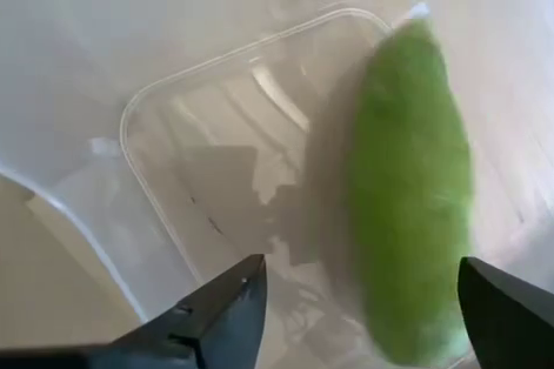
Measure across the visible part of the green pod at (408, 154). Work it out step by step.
Actual size ≈ 14.2 cm
Opposite edges: (404, 25), (416, 364)
Size in pixels = √((416 − 404)² + (364 − 25)²) = 339 px
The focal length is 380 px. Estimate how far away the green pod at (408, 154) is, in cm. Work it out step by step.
Depth = focal length × actual size / size in pixels = 380 × 14.2 / 339 = 15.9 cm
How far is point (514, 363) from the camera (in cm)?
8.0
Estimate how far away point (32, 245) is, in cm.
13.3
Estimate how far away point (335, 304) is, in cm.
17.0
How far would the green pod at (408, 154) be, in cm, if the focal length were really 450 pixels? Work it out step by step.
Depth = focal length × actual size / size in pixels = 450 × 14.2 / 339 = 18.8 cm
